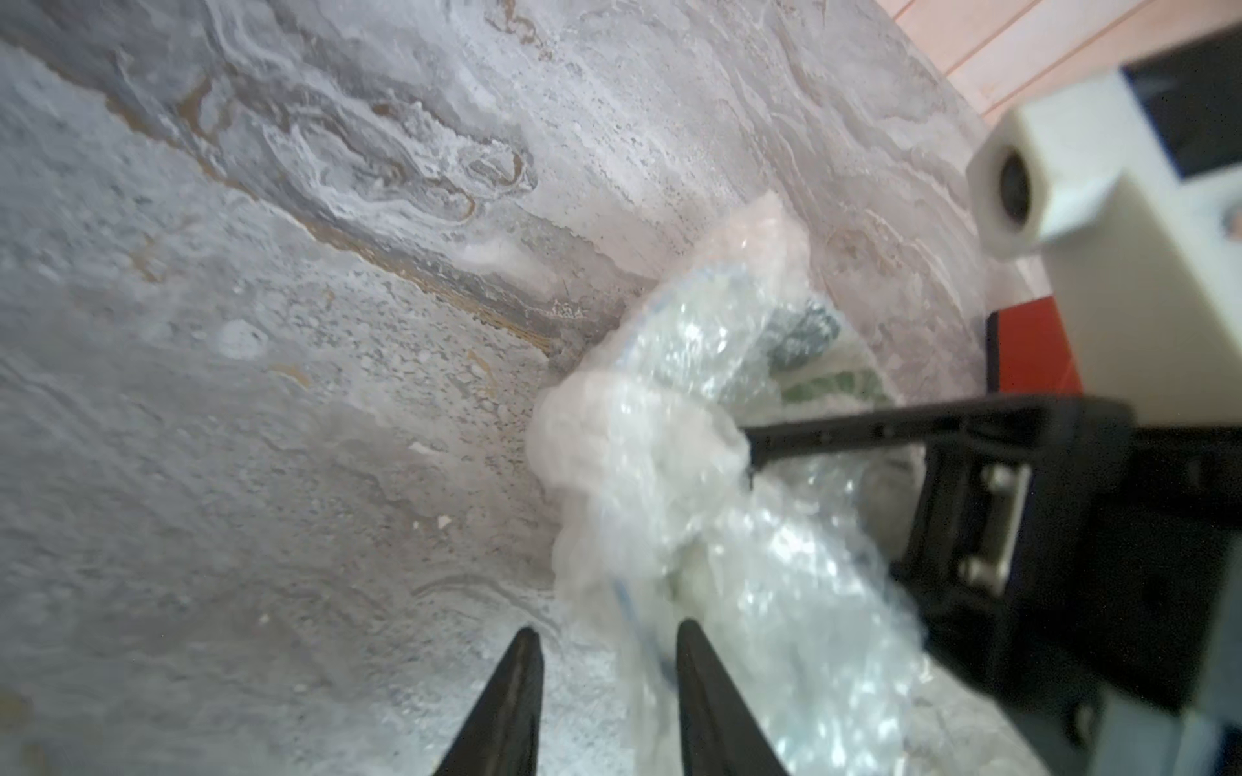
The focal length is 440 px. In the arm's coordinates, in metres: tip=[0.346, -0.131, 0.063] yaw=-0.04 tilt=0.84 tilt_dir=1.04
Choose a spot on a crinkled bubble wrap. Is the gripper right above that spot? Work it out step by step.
Crinkled bubble wrap: pixel (786, 556)
Where the gripper would land: (535, 603)
Error right in the picture: about 0.038 m
Error up in the picture: about 0.017 m
Picture right, in the arm's axes = (cos(yaw), sin(yaw)) = (cos(-0.04), sin(-0.04)) = (0.999, -0.040)
Picture up, in the arm's axes = (-sin(yaw), cos(yaw)) = (0.040, 0.999)
Move = error right * picture right + error up * picture up = 0.038 * (0.999, -0.040) + 0.017 * (0.040, 0.999) = (0.039, 0.015) m
Goal = tip + move = (0.346, -0.131) + (0.039, 0.015) = (0.385, -0.116) m
Length of the move = sqrt(0.039^2 + 0.015^2) = 0.042 m
Lined up (within 0.02 m)? 0.042 >= 0.02, so no
